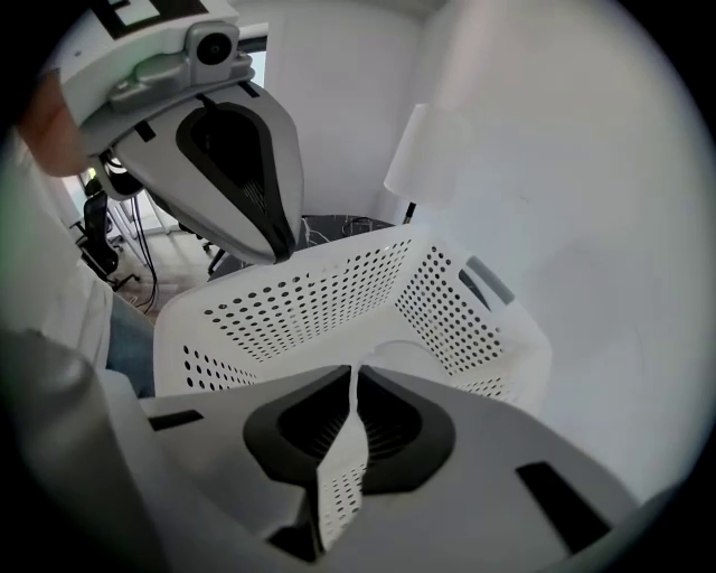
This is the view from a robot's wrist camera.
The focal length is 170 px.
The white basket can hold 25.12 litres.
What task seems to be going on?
Two grippers are being used at a white basket, perhaps to put something in or take it out.
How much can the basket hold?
25.12 litres
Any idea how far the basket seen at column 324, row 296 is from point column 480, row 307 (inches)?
8.7 inches
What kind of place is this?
An indoor room with white walls
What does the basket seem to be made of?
White plastic
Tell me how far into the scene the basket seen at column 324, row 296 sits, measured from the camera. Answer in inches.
8.8 inches
